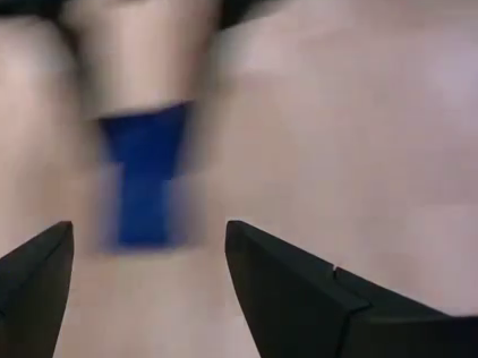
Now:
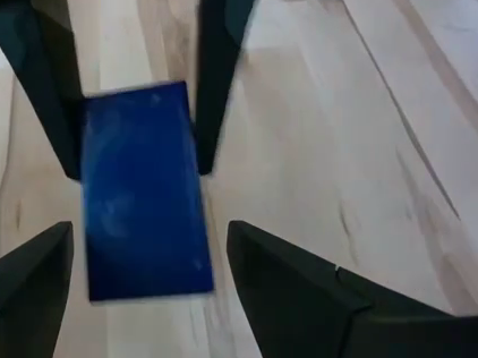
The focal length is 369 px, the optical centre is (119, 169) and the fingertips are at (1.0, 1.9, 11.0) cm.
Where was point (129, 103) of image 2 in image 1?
[142, 118]
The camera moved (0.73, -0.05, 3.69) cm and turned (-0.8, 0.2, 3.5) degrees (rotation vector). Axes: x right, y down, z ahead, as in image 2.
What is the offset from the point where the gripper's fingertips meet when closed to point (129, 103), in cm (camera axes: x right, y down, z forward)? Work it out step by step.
In image 1: (142, 118)
Lens distortion: small
Corrected for the turn = (142, 118) rotated by (0.8, -0.2, -3.5) degrees = (137, 111)
Shift in x = 137 - 129 = 8 px, too small to triangulate
Depth ≈ 11.1 cm
Right of the camera = (x - centre x) * depth / focal length = (129 - 119) * 11.1 / 369 = 0.3 cm
Down from the camera = (y - centre y) * depth / focal length = (103 - 169) * 11.1 / 369 = -2.0 cm
From the fingertips = (right, down, depth) - fingertips = (0.3, -2.0, 11.1) - (1.0, 1.9, 11.0) = (-0.7, -3.9, 0.1) cm
Between the fingers? no
